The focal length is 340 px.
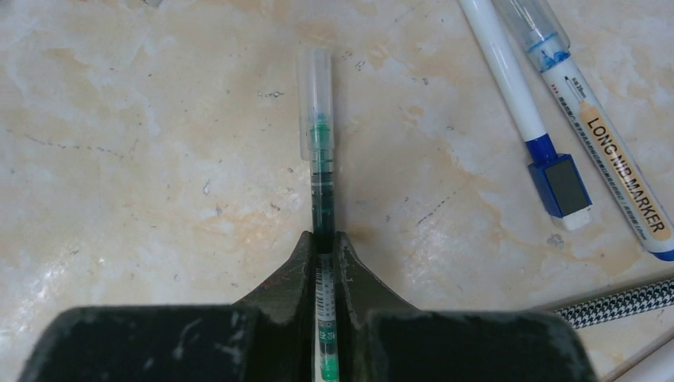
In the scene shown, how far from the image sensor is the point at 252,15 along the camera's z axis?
0.147 metres

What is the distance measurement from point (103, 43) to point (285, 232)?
11.8cm

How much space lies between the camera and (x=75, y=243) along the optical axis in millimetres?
166

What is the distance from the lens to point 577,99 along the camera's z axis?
13.0cm

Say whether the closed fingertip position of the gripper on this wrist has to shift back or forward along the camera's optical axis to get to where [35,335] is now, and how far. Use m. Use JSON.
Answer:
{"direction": "forward", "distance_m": 0.024}

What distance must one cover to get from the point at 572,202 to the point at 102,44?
8.34 inches

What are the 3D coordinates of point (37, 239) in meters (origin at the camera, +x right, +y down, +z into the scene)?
(-0.147, 0.023, 0.167)

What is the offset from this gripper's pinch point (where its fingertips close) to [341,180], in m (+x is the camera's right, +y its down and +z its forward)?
(0.006, -0.026, 0.003)

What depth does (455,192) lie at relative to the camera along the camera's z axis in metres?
0.149

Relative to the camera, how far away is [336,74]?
147 millimetres

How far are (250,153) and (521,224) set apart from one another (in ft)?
0.403

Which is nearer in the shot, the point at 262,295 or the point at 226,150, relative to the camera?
the point at 262,295

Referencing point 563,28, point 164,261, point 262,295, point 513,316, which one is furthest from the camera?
point 164,261

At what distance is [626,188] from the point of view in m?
0.133

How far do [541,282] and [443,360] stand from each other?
14.6cm

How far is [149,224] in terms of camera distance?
0.161 m

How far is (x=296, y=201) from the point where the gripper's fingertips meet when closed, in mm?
23

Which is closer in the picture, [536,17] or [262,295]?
[262,295]

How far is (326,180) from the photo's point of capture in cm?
14.4

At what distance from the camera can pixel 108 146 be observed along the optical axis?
159mm

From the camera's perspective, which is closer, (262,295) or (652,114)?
(262,295)

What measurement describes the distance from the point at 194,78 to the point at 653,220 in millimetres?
198

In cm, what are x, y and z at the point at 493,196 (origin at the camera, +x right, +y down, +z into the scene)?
(6.7, 0.1, 14.8)

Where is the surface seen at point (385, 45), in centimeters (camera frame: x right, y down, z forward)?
(2.0, -6.2, 14.4)

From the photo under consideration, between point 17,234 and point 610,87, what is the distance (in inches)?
10.97

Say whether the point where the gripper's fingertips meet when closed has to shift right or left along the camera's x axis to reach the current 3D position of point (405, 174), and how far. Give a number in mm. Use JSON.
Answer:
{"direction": "right", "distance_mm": 34}

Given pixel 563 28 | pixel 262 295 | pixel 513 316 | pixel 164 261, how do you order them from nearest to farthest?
pixel 513 316, pixel 262 295, pixel 563 28, pixel 164 261
